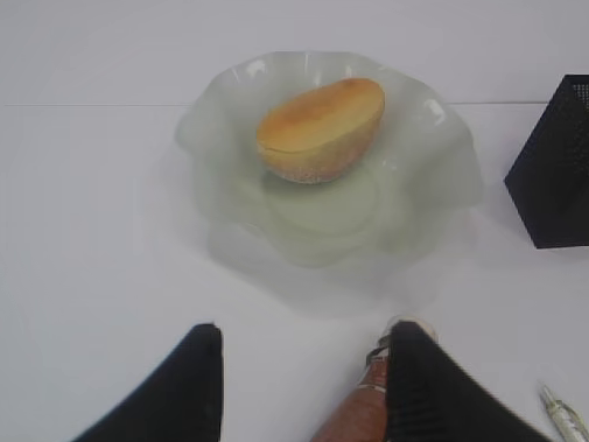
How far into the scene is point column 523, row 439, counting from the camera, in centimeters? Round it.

8 centimeters.

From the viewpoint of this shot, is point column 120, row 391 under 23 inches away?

Yes.

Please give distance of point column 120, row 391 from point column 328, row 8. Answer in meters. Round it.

0.45 meters.

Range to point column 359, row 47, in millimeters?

581 millimeters.

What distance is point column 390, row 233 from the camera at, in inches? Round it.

17 inches.

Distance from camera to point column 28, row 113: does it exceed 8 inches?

Yes.

